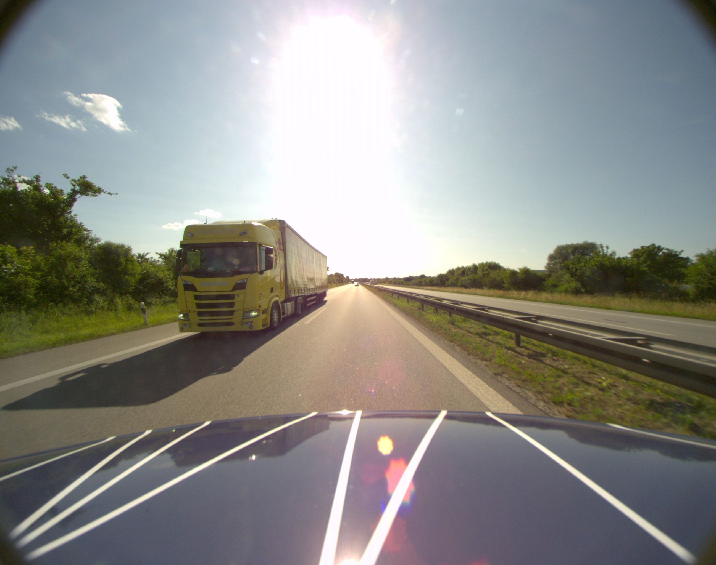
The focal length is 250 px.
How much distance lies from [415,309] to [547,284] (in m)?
30.4

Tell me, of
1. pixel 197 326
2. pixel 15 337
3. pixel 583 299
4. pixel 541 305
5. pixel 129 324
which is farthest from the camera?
pixel 583 299

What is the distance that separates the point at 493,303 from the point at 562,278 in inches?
932

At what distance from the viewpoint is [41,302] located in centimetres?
990

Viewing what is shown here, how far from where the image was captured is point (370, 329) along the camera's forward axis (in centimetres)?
899

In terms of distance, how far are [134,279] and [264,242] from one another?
11406 mm

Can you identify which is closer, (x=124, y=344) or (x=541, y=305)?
(x=124, y=344)

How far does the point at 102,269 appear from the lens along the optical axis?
13.0 m

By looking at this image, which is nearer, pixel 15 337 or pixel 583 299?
pixel 15 337

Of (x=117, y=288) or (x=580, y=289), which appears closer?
(x=117, y=288)

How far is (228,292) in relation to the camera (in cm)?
719

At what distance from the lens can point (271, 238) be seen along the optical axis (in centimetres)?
866

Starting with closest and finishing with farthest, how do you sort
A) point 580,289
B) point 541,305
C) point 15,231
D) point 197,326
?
point 197,326, point 15,231, point 541,305, point 580,289

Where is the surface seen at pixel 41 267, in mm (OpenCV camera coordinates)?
(-13239, -751, 10477)

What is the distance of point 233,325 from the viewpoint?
23.6 feet

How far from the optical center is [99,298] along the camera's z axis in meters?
12.0

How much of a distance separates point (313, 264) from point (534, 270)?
1413 inches

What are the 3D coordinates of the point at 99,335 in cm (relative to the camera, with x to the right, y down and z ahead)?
(-896, 173, 865)

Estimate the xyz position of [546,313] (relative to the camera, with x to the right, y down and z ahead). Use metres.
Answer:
(9.88, 1.49, 13.28)

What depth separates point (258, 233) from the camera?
7700 millimetres

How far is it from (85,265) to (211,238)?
9875 mm

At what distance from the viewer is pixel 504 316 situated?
11.7 meters

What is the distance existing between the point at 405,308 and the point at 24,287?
53.2 feet
